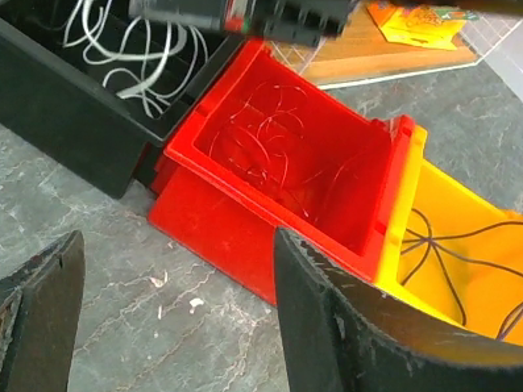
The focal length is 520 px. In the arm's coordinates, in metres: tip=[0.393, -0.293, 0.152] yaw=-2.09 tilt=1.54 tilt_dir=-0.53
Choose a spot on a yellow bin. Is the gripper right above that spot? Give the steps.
Yellow bin: pixel (492, 295)
Spot straight below the gripper: (86, 385)
Offset right in the picture ~ 0.257 m
Offset up in the picture ~ 0.073 m
Picture right, in the arm's axes = (cos(yaw), sin(yaw)) = (cos(-2.09), sin(-2.09)) = (-0.496, -0.868)
Picture up, in the arm's axes = (-sin(yaw), cos(yaw)) = (0.868, -0.496)
Move = offset right * picture right + offset up * picture up = 0.257 * (-0.496, -0.868) + 0.073 * (0.868, -0.496) = (-0.064, -0.259) m
Target = tip + move = (0.393, -0.293) + (-0.064, -0.259) = (0.329, -0.552) m
Length of the move = sqrt((-0.064)**2 + (-0.259)**2) = 0.267 m
Lined up (within 0.02 m)? 0.267 >= 0.02, so no
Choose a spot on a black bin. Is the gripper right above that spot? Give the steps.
Black bin: pixel (44, 92)
Spot straight below the gripper: (86, 385)
Offset right in the picture ~ -0.050 m
Offset up in the picture ~ 0.129 m
Picture right, in the arm's axes = (cos(yaw), sin(yaw)) = (cos(-2.09), sin(-2.09)) = (-0.496, -0.868)
Picture up, in the arm's axes = (-sin(yaw), cos(yaw)) = (0.868, -0.496)
Move = offset right * picture right + offset up * picture up = -0.050 * (-0.496, -0.868) + 0.129 * (0.868, -0.496) = (0.137, -0.021) m
Target = tip + move = (0.393, -0.293) + (0.137, -0.021) = (0.530, -0.314) m
Length of the move = sqrt(0.137**2 + (-0.021)**2) = 0.139 m
Lined up (within 0.02 m)? 0.139 >= 0.02, so no
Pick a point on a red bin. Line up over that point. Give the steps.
Red bin: pixel (270, 154)
Spot straight below the gripper: (86, 385)
Offset right in the picture ~ 0.114 m
Offset up in the picture ~ 0.173 m
Picture right, in the arm's axes = (cos(yaw), sin(yaw)) = (cos(-2.09), sin(-2.09)) = (-0.496, -0.868)
Picture up, in the arm's axes = (-sin(yaw), cos(yaw)) = (0.868, -0.496)
Move = offset right * picture right + offset up * picture up = 0.114 * (-0.496, -0.868) + 0.173 * (0.868, -0.496) = (0.094, -0.185) m
Target = tip + move = (0.393, -0.293) + (0.094, -0.185) = (0.487, -0.478) m
Length of the move = sqrt(0.094**2 + (-0.185)**2) = 0.208 m
Lined up already (within 0.02 m)? 0.208 >= 0.02, so no
